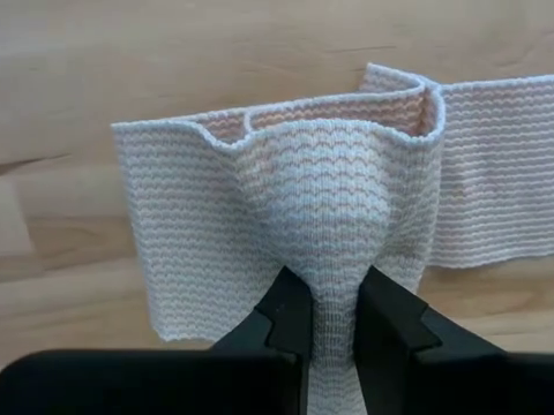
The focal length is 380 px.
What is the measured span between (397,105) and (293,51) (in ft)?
0.138

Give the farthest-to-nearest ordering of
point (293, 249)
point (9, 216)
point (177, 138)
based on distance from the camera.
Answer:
point (9, 216)
point (177, 138)
point (293, 249)

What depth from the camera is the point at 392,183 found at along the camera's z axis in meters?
0.098

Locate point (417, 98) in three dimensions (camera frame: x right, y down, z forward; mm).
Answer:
(48, -37, 126)

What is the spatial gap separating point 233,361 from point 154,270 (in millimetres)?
109

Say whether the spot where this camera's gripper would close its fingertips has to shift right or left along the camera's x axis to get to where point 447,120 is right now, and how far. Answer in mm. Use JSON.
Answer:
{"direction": "right", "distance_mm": 49}

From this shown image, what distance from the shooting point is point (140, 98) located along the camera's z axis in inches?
5.55

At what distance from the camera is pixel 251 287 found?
125 mm

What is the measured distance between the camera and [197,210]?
122 mm

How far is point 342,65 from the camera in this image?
0.136 meters

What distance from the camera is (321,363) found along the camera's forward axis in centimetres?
9.2

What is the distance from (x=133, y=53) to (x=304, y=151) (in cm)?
8.4

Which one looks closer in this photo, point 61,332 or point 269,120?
point 269,120

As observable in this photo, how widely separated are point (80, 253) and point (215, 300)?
7.0cm

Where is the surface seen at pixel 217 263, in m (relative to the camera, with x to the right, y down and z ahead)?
(-0.020, 0.019, 0.127)

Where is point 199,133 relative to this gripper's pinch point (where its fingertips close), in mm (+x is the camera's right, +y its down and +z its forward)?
(-37, -42, 4)

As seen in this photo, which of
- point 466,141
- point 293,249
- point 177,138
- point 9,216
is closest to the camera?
point 293,249

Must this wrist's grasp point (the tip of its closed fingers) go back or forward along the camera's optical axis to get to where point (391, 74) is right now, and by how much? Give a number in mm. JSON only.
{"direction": "forward", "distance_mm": 23}

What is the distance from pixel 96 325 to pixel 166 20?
135mm

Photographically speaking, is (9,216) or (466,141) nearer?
(466,141)

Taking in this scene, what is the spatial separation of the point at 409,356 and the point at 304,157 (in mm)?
51

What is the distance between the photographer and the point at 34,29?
0.440 ft

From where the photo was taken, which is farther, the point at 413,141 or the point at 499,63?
the point at 499,63

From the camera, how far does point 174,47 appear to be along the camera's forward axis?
13.5cm

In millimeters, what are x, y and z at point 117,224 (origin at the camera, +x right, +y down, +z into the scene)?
(-66, 7, 158)

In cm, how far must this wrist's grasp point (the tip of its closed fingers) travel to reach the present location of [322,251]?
2.2

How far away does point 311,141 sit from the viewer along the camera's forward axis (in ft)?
0.301
